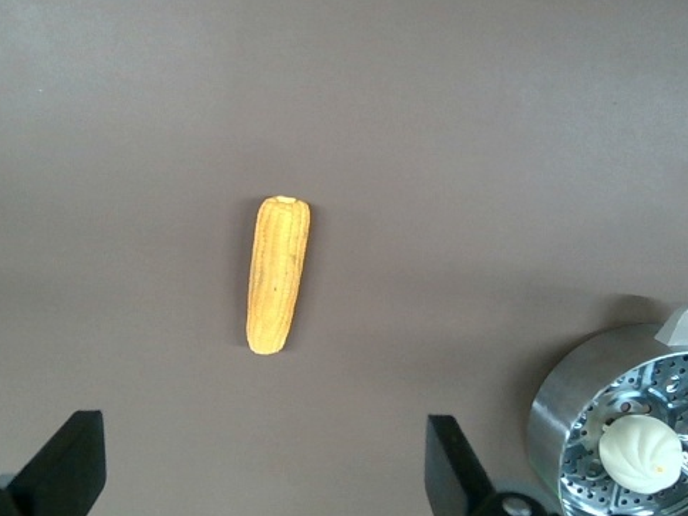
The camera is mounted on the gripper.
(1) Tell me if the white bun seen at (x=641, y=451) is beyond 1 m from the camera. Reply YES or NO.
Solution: NO
